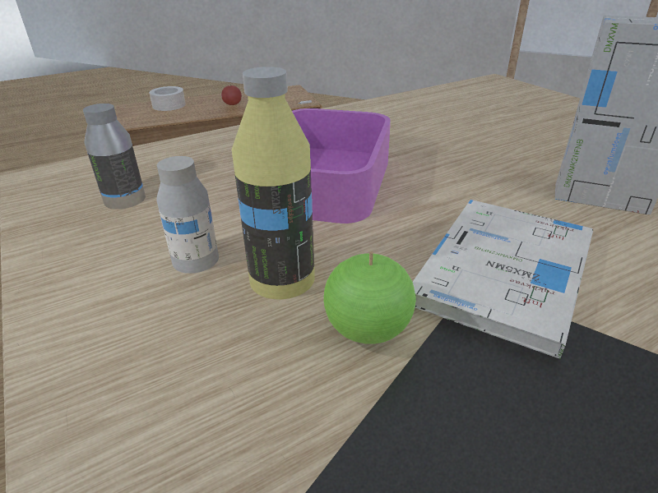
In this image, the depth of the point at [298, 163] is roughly 343mm.
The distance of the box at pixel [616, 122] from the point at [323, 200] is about 303mm.
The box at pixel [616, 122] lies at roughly 475mm from the camera.
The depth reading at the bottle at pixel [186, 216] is 402mm.
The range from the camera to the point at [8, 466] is 281mm.
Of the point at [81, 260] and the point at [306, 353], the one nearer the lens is the point at [306, 353].
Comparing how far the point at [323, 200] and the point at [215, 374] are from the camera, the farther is the point at [323, 200].
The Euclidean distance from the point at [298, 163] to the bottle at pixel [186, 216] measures 120mm.
